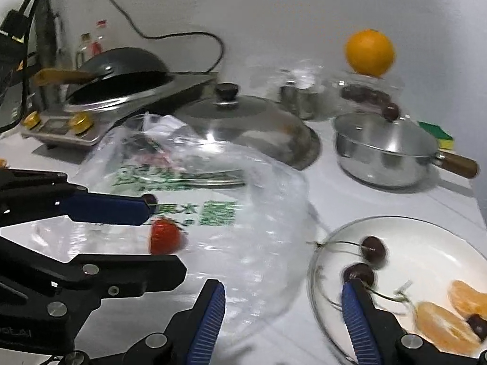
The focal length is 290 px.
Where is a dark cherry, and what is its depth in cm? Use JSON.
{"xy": [359, 269], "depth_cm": 23.3}
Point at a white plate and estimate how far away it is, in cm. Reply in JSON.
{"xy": [427, 257], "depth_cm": 27.2}
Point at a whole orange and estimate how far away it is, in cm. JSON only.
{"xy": [370, 52], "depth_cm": 44.7}
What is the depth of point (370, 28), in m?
0.547
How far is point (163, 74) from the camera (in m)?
0.633
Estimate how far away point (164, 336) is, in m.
0.078
